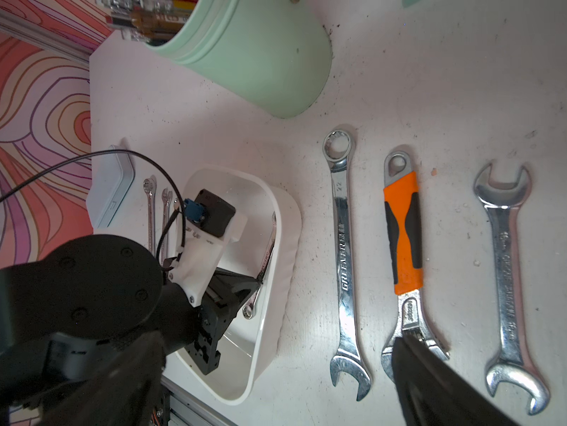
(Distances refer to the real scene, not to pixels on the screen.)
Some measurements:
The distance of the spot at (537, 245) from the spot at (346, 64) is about 8.8 inches.
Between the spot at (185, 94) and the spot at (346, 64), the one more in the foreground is the spot at (346, 64).
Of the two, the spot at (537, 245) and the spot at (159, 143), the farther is the spot at (159, 143).
